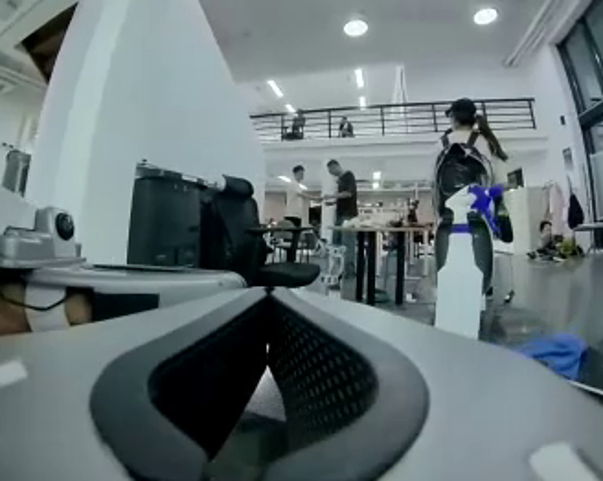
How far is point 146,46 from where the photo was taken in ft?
2.948

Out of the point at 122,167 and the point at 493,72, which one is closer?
the point at 122,167

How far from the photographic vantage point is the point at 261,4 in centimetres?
466.2

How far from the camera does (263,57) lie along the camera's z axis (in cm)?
645.2

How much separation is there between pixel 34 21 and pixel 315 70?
6891 millimetres

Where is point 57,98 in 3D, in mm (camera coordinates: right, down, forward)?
(-1553, -807, 1215)

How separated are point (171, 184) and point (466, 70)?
24.243ft

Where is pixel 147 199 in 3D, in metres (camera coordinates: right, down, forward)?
(-0.783, -0.182, 1.290)

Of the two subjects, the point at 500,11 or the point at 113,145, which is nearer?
the point at 113,145

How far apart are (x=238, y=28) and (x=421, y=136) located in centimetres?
515.4

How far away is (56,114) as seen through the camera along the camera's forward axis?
4.046 ft

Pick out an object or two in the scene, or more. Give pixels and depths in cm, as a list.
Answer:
- spray bottle [462,259]: 45.9 cm

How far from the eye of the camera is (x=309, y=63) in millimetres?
6581

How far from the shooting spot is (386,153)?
566.7cm

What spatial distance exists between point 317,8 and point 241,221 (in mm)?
5747

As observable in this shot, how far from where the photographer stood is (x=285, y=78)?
703.4 centimetres

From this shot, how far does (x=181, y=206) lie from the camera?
1514 millimetres
